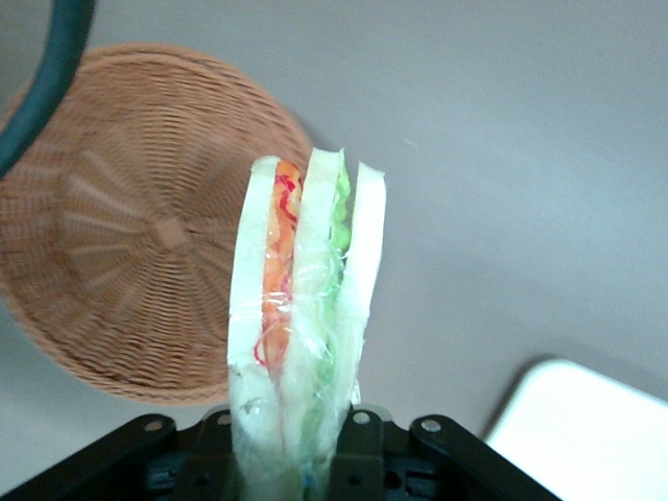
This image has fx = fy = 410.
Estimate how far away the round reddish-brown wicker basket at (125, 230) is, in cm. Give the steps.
Physical span ≈ 28.5 cm
Edge pixels: (81, 378), (196, 53)
Span in the image = √((196 - 81)² + (378 - 53)²) = 345 px
Depth = focal length · physical span / span in the image = 410 · 28.5 / 345 = 33.9 cm
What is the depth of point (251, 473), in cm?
9.7
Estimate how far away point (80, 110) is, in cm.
32.7
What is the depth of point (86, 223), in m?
0.364
